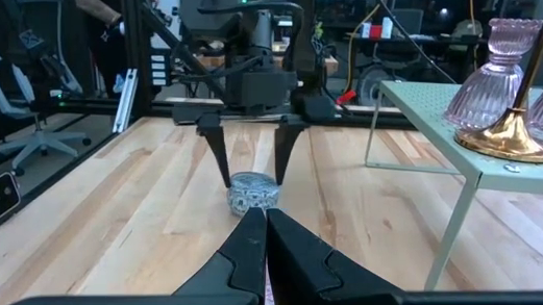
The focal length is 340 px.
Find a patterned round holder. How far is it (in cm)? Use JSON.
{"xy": [253, 192], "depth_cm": 39.0}
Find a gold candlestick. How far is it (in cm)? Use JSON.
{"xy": [503, 141], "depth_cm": 24.6}
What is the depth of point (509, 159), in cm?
23.6
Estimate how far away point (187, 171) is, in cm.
51.9
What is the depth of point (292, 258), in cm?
7.5
